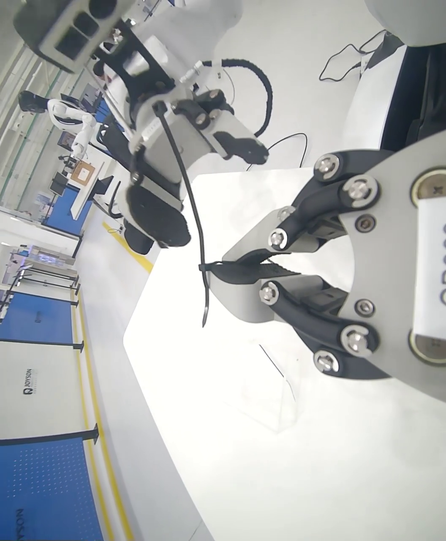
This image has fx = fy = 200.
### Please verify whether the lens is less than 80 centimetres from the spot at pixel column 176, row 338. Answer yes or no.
Yes

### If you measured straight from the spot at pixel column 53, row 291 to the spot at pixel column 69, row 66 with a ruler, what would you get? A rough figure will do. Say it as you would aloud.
Four hundred sixty-four centimetres

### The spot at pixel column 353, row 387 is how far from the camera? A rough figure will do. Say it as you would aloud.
Twenty-two centimetres

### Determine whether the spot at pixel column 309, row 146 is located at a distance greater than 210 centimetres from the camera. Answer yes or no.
No

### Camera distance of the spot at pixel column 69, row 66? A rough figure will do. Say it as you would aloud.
Eleven centimetres

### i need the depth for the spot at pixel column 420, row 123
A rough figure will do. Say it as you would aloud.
Fifty-three centimetres

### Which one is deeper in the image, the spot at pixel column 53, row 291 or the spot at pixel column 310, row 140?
The spot at pixel column 53, row 291

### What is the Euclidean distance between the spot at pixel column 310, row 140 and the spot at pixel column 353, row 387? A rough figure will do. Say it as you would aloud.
One hundred thirty-five centimetres

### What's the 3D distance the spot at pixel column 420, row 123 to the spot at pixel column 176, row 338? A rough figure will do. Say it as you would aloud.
Ninety centimetres

